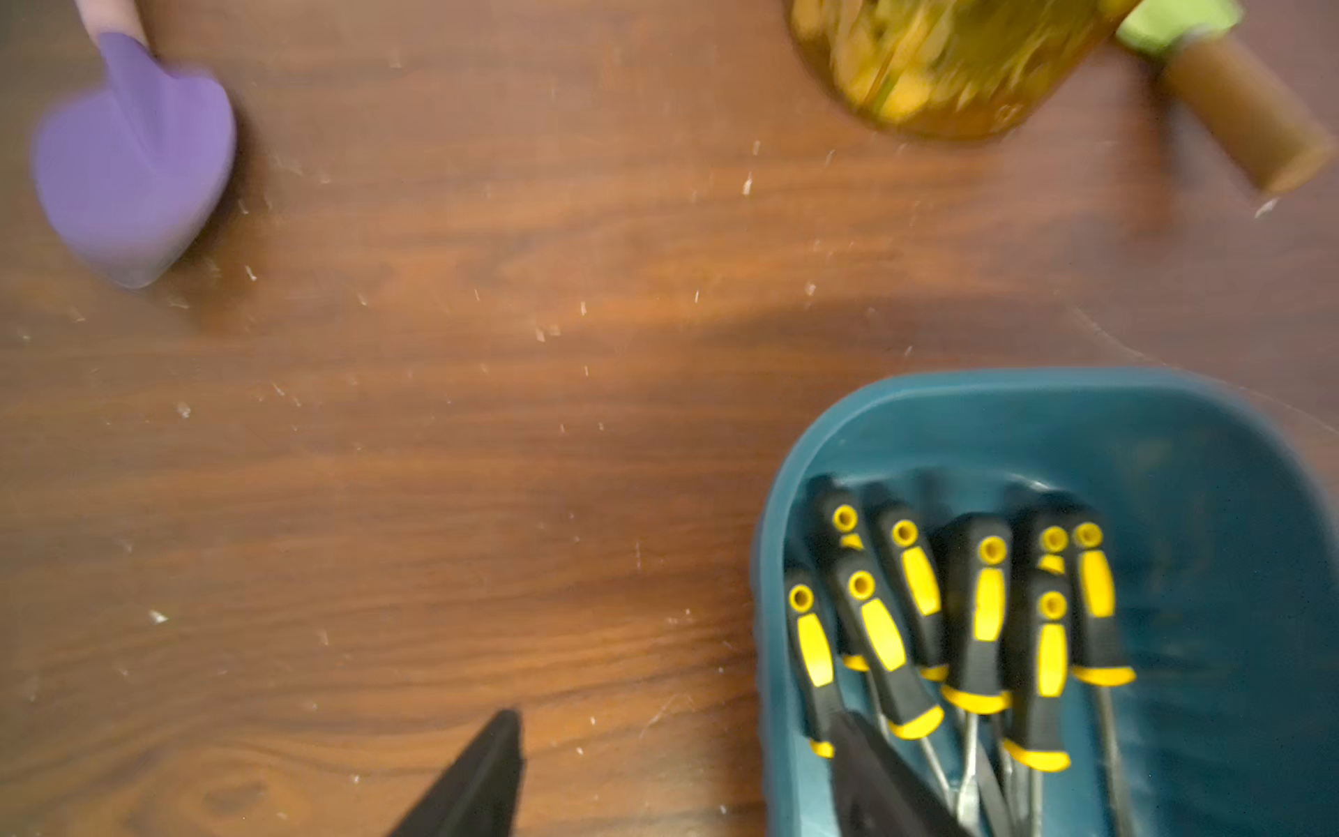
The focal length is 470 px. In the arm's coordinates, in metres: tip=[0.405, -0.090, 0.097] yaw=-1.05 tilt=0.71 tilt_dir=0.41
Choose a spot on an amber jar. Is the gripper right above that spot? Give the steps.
Amber jar: pixel (941, 68)
Where the gripper would land: (649, 656)
Gap right in the picture ≈ 0.118 m
Gap up in the picture ≈ 0.219 m
Picture right, in the arm's axes = (cos(yaw), sin(yaw)) = (cos(-1.05), sin(-1.05)) = (0.498, -0.867)
Picture up, in the arm's axes = (-sin(yaw), cos(yaw)) = (0.867, 0.498)
Move = gap right × picture right + gap up × picture up = 0.118 × (0.498, -0.867) + 0.219 × (0.867, 0.498) = (0.249, 0.007) m
New position = tip + move = (0.405, -0.090) + (0.249, 0.007) = (0.654, -0.083) m
Distance to move = √(0.249² + 0.007²) = 0.249 m
Lined up (within 0.02 m)? 0.249 ≥ 0.02, so no
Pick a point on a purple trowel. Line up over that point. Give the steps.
Purple trowel: pixel (132, 149)
Where the gripper would land: (649, 656)
Gap right in the picture ≈ -0.206 m
Gap up in the picture ≈ 0.179 m
Picture right, in the arm's axes = (cos(yaw), sin(yaw)) = (cos(-1.05), sin(-1.05)) = (0.498, -0.867)
Picture up, in the arm's axes = (-sin(yaw), cos(yaw)) = (0.867, 0.498)
Move = gap right × picture right + gap up × picture up = -0.206 × (0.498, -0.867) + 0.179 × (0.867, 0.498) = (0.053, 0.268) m
New position = tip + move = (0.405, -0.090) + (0.053, 0.268) = (0.458, 0.178) m
Distance to move = √(0.053² + 0.268²) = 0.273 m
Lined up already (within 0.02 m)? 0.273 ≥ 0.02, so no
